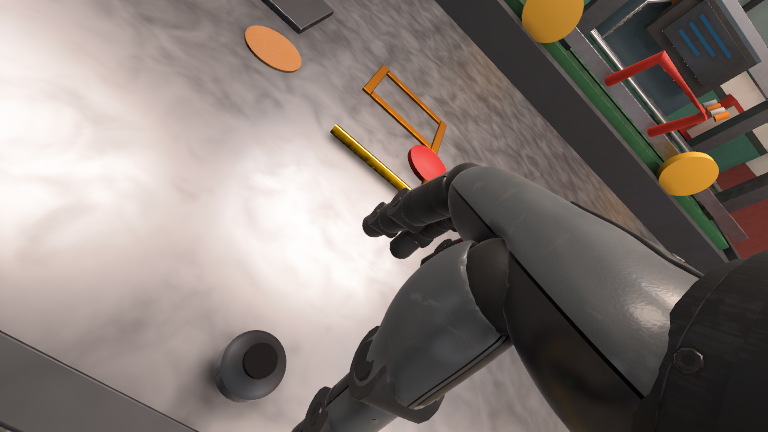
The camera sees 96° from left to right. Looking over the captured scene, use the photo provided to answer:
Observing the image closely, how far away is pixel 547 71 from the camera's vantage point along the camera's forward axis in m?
1.725

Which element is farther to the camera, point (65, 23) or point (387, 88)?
point (387, 88)

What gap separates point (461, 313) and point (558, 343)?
0.025 meters

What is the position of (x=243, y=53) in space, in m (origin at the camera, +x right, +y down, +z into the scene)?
(-0.189, -0.218, 0.465)

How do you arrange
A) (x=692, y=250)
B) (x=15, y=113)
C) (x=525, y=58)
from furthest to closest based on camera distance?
(x=692, y=250) → (x=525, y=58) → (x=15, y=113)

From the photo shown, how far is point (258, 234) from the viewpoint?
35.2 cm

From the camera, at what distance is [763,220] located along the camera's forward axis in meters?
3.763

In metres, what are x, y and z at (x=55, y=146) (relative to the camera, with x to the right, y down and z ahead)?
(-0.265, -0.056, 0.279)

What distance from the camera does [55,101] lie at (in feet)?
0.968

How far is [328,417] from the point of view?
0.375ft

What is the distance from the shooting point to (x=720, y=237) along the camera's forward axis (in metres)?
2.167

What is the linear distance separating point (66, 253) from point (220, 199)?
0.123 m

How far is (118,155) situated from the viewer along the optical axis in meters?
0.306

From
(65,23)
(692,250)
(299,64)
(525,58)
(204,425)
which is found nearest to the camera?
(204,425)

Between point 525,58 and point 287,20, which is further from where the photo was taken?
point 525,58

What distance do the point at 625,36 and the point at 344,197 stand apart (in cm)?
260.0

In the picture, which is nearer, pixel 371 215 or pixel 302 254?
pixel 371 215

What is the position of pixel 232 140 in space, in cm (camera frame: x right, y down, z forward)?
(-16.9, -8.4, 38.7)

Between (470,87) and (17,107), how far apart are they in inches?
35.44

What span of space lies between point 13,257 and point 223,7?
40.7 centimetres

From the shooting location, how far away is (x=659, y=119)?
82.74 inches

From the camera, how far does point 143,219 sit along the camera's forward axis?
293 mm

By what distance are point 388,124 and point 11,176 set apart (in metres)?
0.467
